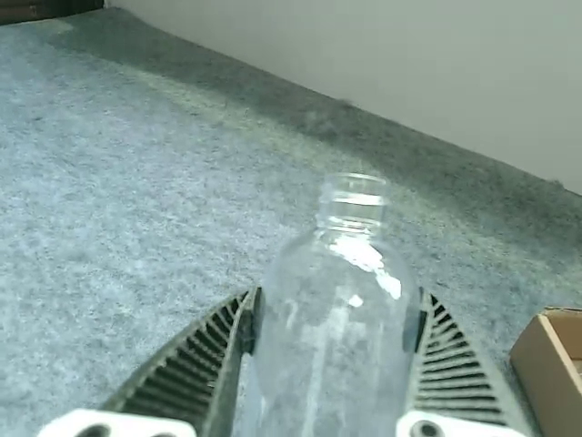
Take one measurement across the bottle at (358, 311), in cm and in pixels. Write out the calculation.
True size ≈ 4.5 cm
Opposite edges: (259, 300), (418, 319)
Apparent size = √((418 − 259)² + (319 − 300)²) = 160 px
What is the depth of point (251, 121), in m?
0.438
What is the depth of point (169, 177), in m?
0.346
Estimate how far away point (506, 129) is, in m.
0.419
